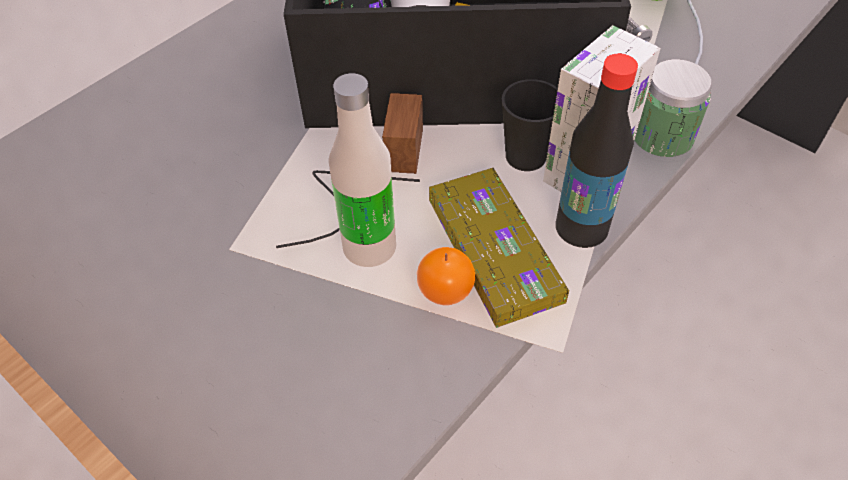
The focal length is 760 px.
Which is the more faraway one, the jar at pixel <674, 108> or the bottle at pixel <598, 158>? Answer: The jar
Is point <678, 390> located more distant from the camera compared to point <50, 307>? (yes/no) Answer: Yes
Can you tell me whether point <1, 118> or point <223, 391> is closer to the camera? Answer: Point <223, 391>
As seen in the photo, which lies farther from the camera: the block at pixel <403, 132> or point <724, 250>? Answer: Point <724, 250>
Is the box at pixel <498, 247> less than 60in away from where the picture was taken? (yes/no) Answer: Yes
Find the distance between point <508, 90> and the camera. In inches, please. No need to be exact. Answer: 34in
